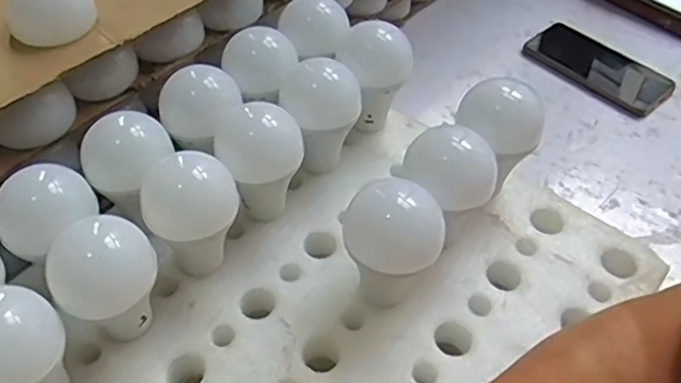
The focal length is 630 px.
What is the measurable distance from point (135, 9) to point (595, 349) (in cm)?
41.1

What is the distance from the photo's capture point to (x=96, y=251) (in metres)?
0.388

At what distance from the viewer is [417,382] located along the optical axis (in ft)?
1.423

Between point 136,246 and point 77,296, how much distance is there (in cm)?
4.6

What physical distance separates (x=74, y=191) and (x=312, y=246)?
18.3cm

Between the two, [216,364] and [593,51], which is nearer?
[216,364]

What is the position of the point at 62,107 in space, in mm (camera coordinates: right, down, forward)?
(-216, -65, 478)

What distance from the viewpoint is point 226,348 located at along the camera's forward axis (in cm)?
44.1

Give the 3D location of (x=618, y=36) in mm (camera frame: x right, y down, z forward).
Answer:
(344, -193, 800)

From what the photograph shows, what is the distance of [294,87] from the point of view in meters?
0.504

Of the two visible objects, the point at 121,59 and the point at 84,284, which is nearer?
the point at 84,284

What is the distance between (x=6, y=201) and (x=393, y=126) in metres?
0.336

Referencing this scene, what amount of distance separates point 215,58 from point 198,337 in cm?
23.8

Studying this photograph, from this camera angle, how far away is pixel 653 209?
637 millimetres

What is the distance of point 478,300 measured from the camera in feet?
1.569

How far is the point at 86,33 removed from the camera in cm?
47.9

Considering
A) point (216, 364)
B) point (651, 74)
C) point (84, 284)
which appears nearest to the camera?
point (84, 284)

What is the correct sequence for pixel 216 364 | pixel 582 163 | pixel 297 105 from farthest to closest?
pixel 582 163, pixel 297 105, pixel 216 364

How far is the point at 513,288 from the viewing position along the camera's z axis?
1.592 feet

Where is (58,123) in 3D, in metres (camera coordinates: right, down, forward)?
(-0.217, -0.052, 0.474)

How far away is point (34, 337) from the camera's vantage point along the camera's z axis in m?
0.357

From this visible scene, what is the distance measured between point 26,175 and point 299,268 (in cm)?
20.7

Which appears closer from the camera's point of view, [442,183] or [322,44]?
[442,183]
